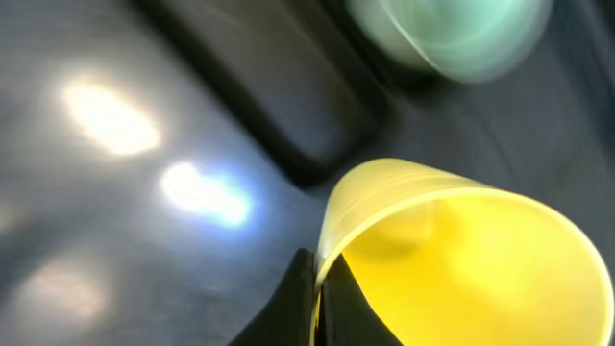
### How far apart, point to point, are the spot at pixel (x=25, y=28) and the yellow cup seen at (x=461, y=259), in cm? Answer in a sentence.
A string stretched from the spot at pixel (x=25, y=28) to the yellow cup seen at (x=461, y=259) would measure 26.6 centimetres.

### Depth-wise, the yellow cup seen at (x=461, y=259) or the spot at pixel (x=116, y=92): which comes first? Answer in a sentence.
Comparing the yellow cup seen at (x=461, y=259) and the spot at pixel (x=116, y=92), the smaller distance from the camera belongs to the yellow cup seen at (x=461, y=259).

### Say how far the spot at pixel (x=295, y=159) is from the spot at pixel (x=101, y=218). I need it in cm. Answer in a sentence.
The distance separating the spot at pixel (x=295, y=159) and the spot at pixel (x=101, y=218) is roughly 14.2 centimetres.

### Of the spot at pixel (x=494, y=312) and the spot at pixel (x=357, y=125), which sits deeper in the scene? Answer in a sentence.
Between the spot at pixel (x=357, y=125) and the spot at pixel (x=494, y=312), the one that lies farther from the camera is the spot at pixel (x=357, y=125).

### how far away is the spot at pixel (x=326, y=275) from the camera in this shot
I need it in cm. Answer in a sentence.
From the viewpoint of this photo, the spot at pixel (x=326, y=275) is 8.0 centimetres away.

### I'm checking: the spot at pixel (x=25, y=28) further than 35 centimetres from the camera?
nope

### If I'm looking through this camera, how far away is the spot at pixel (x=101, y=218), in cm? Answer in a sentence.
From the lens, the spot at pixel (x=101, y=218) is about 21.4 centimetres away.

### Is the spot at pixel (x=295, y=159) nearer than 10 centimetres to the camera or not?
nope

